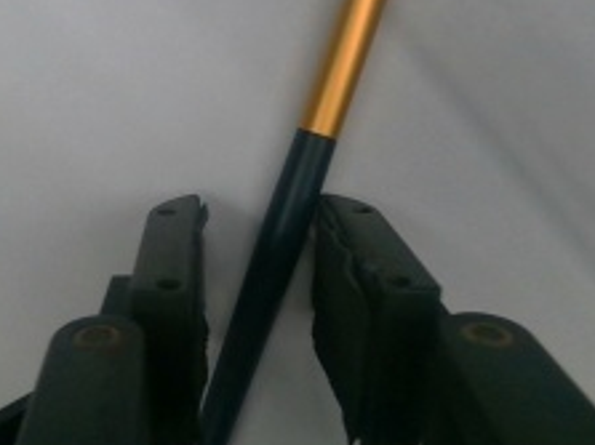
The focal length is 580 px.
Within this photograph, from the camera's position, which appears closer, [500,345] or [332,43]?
[500,345]

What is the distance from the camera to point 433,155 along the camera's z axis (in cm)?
11.2

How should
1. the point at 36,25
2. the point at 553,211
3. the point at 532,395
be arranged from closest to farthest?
the point at 532,395 → the point at 36,25 → the point at 553,211

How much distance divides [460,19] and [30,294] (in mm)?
94

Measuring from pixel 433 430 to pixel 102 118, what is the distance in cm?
7.3

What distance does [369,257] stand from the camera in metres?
0.078

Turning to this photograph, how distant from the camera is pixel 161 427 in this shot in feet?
0.221

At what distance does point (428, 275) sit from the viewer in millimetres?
75

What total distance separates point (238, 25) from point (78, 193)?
4.2 cm

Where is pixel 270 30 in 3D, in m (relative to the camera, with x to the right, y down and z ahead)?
(-0.005, -0.034, 0.103)

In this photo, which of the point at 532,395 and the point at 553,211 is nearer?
the point at 532,395

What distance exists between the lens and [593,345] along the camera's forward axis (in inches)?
4.85

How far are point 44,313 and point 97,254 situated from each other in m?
0.016

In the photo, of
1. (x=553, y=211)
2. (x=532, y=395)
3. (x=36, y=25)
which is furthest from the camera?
(x=553, y=211)

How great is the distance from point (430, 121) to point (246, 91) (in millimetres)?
34

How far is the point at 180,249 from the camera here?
0.250 feet

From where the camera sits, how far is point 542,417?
0.058 metres

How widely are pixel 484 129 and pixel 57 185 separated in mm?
79

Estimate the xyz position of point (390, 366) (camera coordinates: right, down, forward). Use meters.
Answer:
(0.011, 0.018, 0.074)

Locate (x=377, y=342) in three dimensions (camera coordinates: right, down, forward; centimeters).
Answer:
(0.9, 1.4, 7.3)

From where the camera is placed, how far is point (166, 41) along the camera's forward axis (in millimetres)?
101

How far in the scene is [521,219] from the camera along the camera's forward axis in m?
0.117
